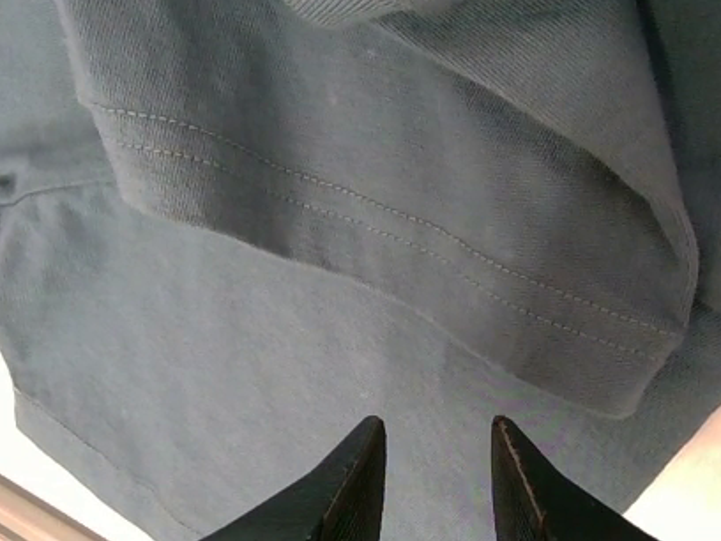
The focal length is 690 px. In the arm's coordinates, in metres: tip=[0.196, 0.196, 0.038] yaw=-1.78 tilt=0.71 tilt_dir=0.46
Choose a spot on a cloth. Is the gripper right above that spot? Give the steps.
Cloth: at (541, 175)
Where the gripper would land: (483, 390)
Error right in the picture ≈ 0.016 m
Error up in the picture ≈ 0.053 m
Picture right, in the arm's axes = (cos(yaw), sin(yaw)) = (cos(-1.78), sin(-1.78)) = (-0.208, -0.978)
Picture up, in the arm's axes = (-sin(yaw), cos(yaw)) = (0.978, -0.208)
Move = error right × picture right + error up × picture up = 0.016 × (-0.208, -0.978) + 0.053 × (0.978, -0.208) = (0.049, -0.027) m
New position = tip + move = (0.196, 0.196) + (0.049, -0.027) = (0.245, 0.169) m
Distance to move = √(0.049² + (-0.027)²) = 0.056 m
Lined up (within 0.02 m)? 0.056 ≥ 0.02, so no
